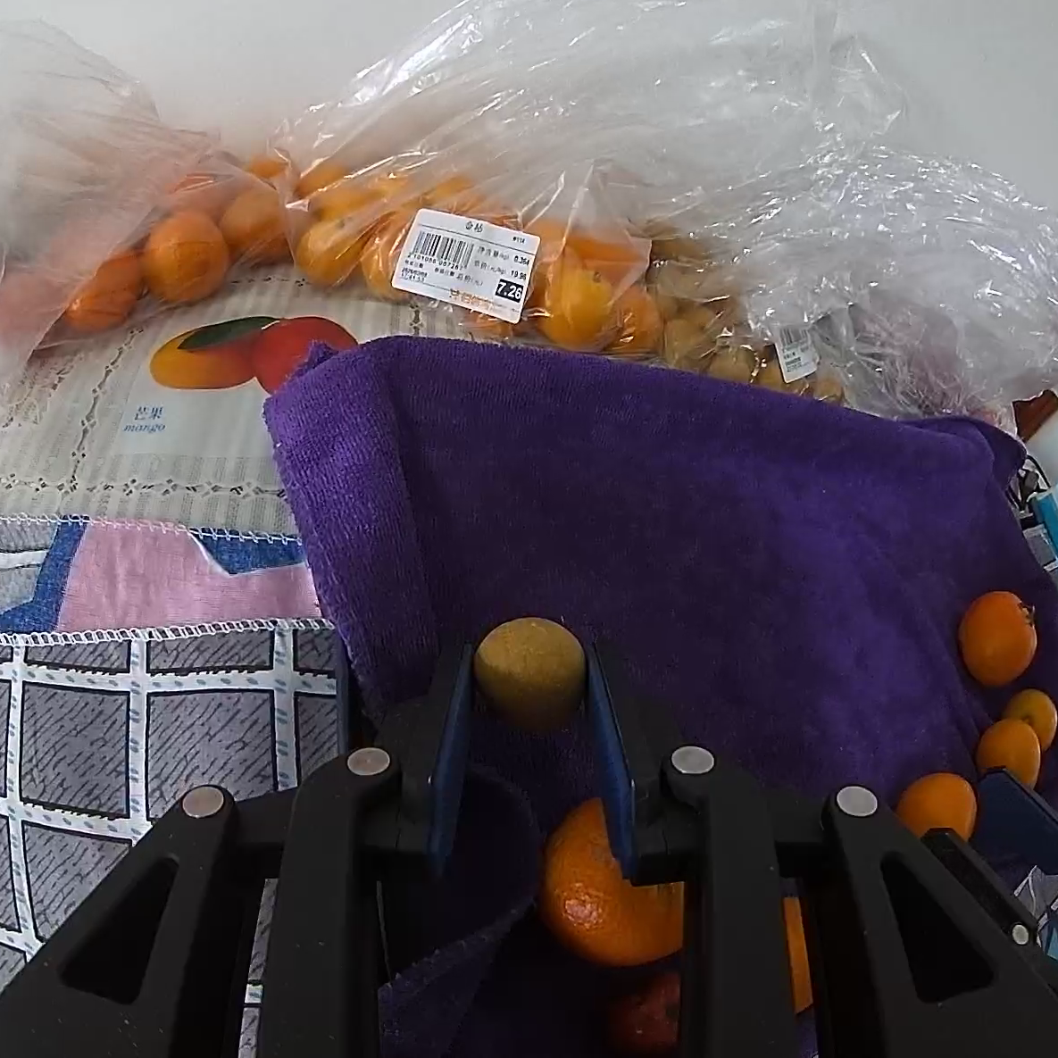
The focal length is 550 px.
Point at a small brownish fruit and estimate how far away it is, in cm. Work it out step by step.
Location: (529, 672)
Opposite edges: (504, 716), (558, 624)
Apparent size = sqrt((558 - 504)^2 + (716 - 624)^2) = 107 px
Real size: about 2.2 cm
Distance = focal length * real size / apparent size = 550 * 2.2 / 107 = 11.3 cm
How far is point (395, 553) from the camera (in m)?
0.12
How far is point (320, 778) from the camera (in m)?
0.07
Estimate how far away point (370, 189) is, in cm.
19.0
